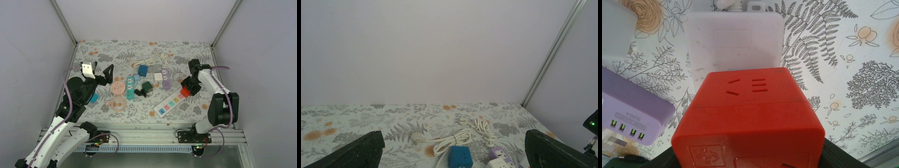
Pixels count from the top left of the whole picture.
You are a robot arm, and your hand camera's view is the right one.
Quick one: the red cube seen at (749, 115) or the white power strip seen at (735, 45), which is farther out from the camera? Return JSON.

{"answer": "white power strip"}

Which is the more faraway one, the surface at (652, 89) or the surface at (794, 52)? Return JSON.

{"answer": "surface at (652, 89)"}

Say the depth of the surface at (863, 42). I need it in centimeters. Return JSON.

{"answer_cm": 14}

